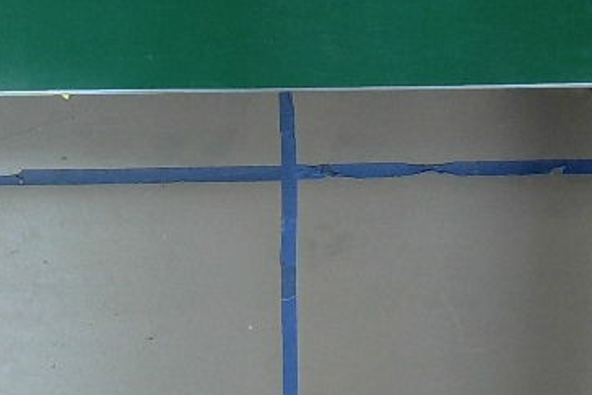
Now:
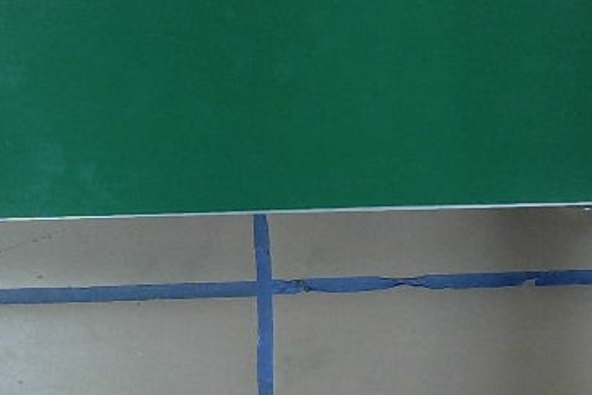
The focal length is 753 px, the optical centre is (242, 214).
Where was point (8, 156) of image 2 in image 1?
[33, 26]
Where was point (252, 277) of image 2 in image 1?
[278, 161]
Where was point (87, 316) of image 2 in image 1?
[111, 198]
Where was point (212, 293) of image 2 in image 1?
[236, 177]
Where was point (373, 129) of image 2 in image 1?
[407, 2]
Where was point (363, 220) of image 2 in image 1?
[391, 104]
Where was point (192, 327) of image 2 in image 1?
[216, 210]
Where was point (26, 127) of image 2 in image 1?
out of view
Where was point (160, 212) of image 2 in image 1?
[187, 85]
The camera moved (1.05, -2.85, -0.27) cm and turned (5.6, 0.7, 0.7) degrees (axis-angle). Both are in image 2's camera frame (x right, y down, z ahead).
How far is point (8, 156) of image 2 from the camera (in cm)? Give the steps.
Same point in image 1: (33, 26)
Lens distortion: small
Without the rotation = (33, 26) rotated by (-5.6, -0.7, -0.7) degrees = (25, 105)
Parallax in y = 105 - 156 = -51 px
Pixels from centre = 105 - 214 = -109 px
Depth = (focal length × move down - pixels from centre × move ahead) / parallax = (753 × (-2.85) - (-109) × (-0.27)) / (-51) = (-2146.05 - 29.43) / (-51) = -2175.48 / (-51) = 42.7 cm
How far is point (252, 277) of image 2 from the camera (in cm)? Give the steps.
Same point in image 1: (278, 161)
Lens distortion: small
Without the rotation = (278, 161) rotated by (-5.6, -0.7, -0.7) degrees = (269, 234)
Parallax in y = 234 - 277 = -43 px
Pixels from centre = 234 - 214 = 20 px
Depth = (focal length × move down - pixels from centre × move ahead) / parallax = (753 × (-2.85) - 20 × (-0.27)) / (-43) = (-2146.05 - (-5.4)) / (-43) = -2140.65 / (-43) = 49.8 cm
